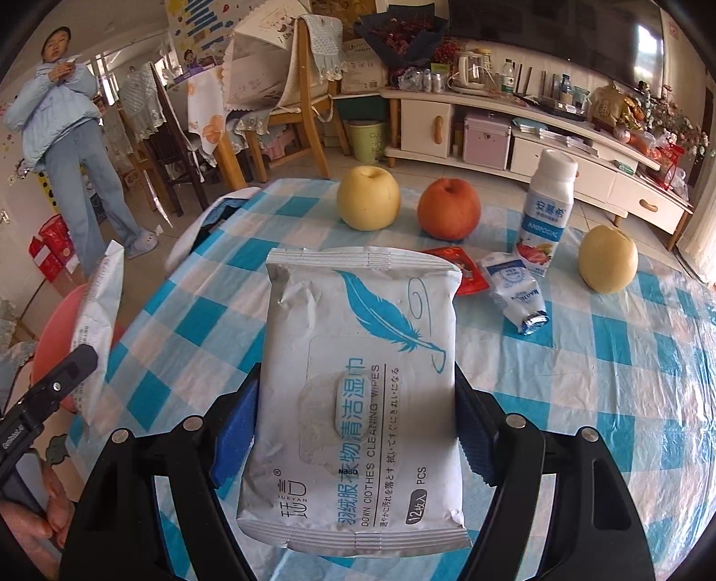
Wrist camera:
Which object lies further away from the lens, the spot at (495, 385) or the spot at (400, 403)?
spot at (495, 385)

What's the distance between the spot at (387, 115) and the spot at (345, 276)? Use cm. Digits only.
146.1

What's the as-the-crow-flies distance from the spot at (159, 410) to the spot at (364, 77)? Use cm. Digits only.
159.3

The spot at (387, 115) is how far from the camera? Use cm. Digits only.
124.8

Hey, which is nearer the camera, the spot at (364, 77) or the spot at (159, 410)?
spot at (159, 410)

